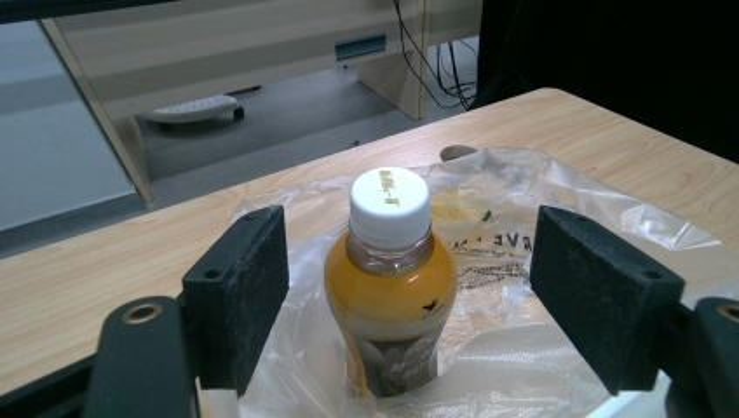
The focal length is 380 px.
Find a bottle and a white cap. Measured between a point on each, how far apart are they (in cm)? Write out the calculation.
Bottle: at (391, 270), depth ≈ 14.4 cm
White cap: at (389, 201), depth ≈ 13.4 cm
Gap across the image ≈ 2.6 cm
Depth gap = 14.4 − 13.4 = 1.0 cm
Total distance = √(gap across the image² + depth gap²) = √(2.6² + 1.0²) = 2.8 cm
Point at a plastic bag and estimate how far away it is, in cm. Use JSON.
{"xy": [515, 370], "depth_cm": 15.2}
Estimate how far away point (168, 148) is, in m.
1.624
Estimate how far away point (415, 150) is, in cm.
46.4
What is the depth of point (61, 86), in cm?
104.6
